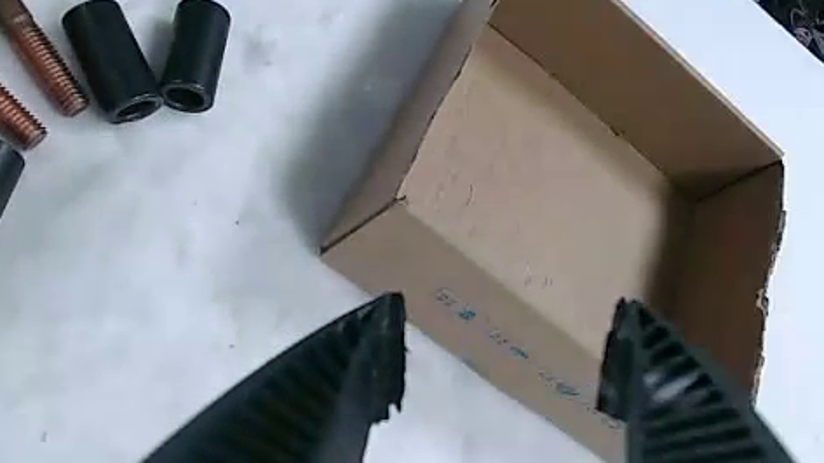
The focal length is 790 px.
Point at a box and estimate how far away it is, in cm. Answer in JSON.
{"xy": [556, 174], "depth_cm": 30.8}
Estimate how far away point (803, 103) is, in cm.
44.5
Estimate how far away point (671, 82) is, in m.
0.311
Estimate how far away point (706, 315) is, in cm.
29.7
